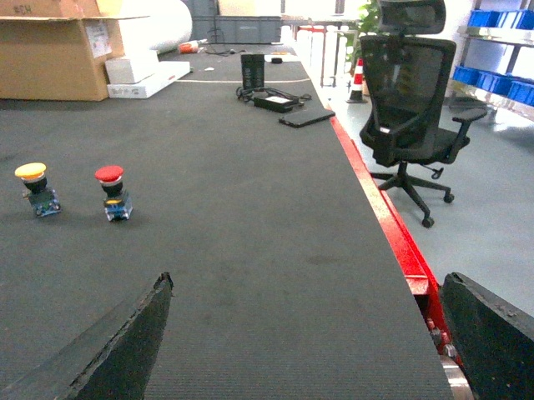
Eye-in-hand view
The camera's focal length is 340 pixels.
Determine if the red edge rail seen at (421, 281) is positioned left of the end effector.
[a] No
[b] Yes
a
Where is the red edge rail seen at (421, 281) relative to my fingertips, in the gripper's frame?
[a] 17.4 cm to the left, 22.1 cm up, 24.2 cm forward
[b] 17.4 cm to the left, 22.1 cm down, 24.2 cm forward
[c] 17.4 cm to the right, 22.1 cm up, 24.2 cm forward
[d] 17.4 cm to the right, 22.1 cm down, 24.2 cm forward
d
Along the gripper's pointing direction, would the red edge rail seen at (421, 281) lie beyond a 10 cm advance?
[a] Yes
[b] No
a
